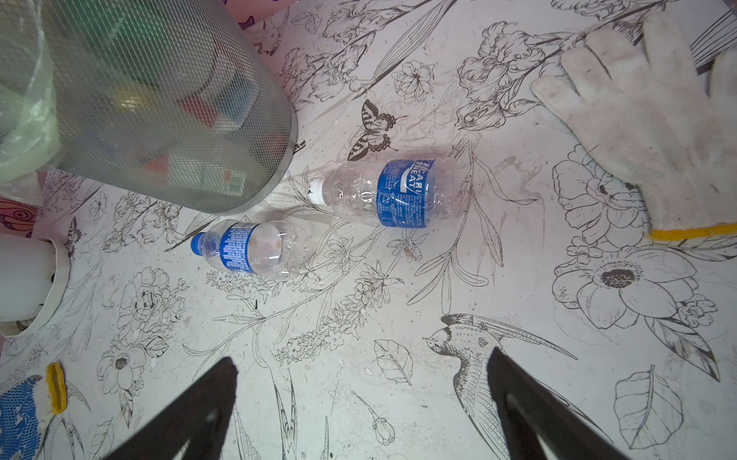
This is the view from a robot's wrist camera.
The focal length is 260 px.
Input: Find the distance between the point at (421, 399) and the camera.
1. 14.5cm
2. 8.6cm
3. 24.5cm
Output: 3
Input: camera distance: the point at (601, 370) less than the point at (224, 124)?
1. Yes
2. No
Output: 1
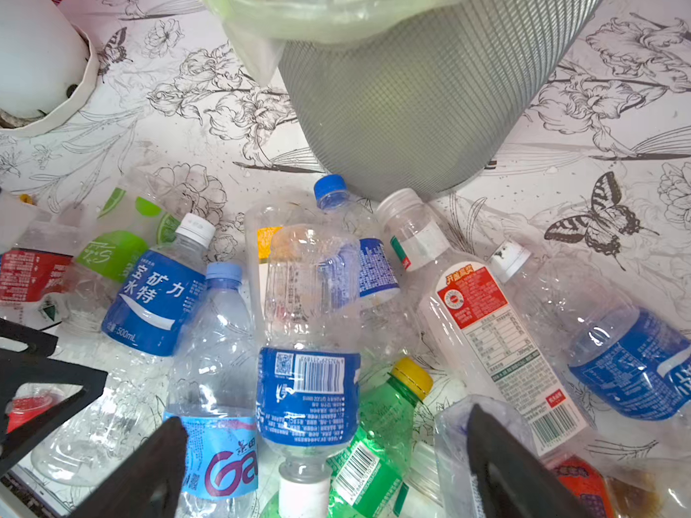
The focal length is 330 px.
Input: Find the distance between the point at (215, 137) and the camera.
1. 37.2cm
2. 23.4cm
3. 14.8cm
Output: 1
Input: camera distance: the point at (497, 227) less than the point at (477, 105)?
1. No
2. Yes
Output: 1
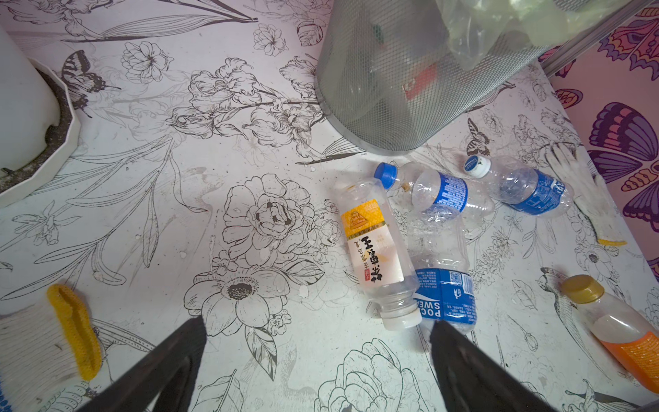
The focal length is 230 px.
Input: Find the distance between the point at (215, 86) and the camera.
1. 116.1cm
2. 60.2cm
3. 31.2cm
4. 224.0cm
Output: 3
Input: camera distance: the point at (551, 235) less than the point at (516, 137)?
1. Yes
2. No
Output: 1
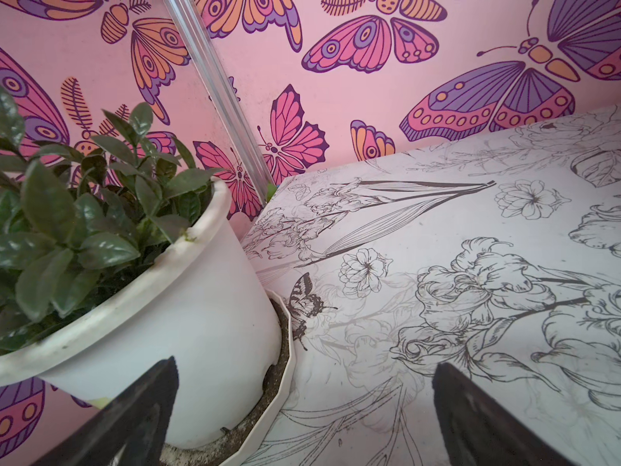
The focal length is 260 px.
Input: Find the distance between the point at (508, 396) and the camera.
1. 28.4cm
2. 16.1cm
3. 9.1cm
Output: 2
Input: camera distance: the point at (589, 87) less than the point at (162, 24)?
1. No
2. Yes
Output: 2
